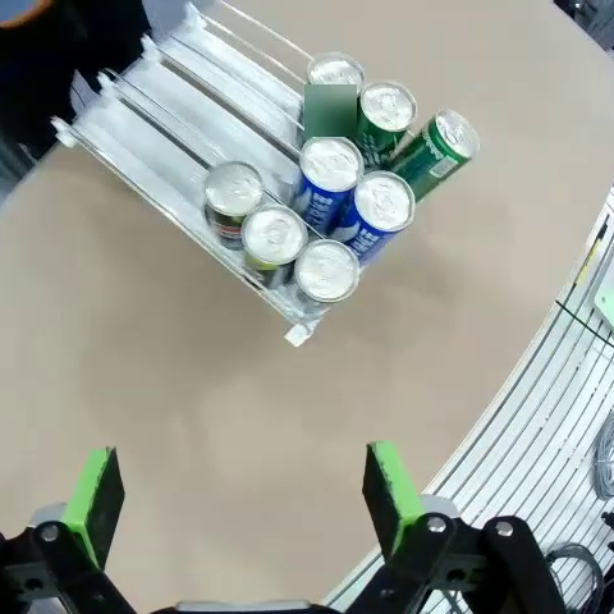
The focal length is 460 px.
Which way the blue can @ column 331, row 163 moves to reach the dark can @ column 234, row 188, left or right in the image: left.
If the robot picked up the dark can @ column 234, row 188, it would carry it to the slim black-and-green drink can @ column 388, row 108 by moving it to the right in the frame.
